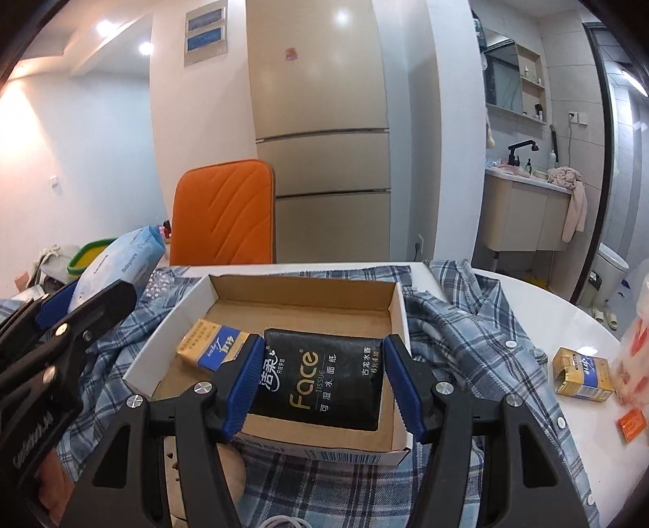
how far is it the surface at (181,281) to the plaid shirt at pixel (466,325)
Around 41.3 centimeters.
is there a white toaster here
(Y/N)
N.
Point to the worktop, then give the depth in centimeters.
(527,309), 26.1 centimeters
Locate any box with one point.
(399,309)
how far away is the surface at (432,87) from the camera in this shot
Around 82.4 centimeters.
